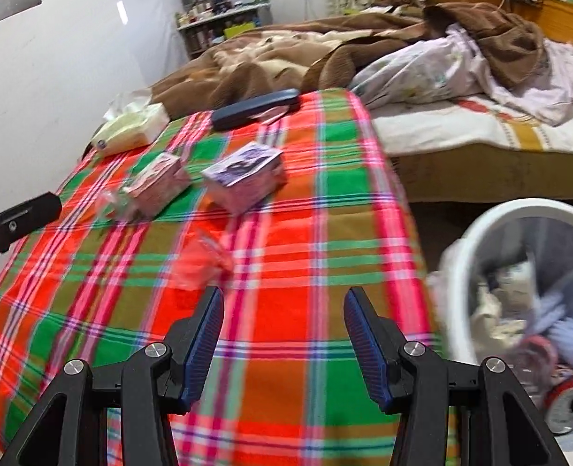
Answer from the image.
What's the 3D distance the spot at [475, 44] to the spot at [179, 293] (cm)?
It comes to 95.6cm.
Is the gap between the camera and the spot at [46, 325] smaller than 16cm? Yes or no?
No.
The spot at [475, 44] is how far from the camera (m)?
Estimated at 0.582m.
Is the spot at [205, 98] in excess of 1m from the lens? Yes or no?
No.
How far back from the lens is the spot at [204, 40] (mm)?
About 1977mm.
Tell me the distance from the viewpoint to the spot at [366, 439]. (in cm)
The spot at [366, 439] sits about 12.7cm away.
